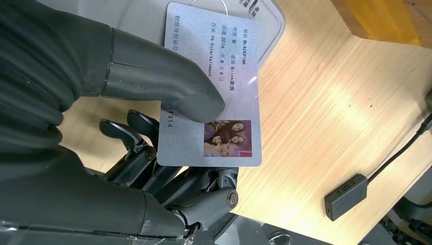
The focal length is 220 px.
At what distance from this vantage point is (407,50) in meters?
0.280

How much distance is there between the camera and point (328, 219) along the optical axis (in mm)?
364
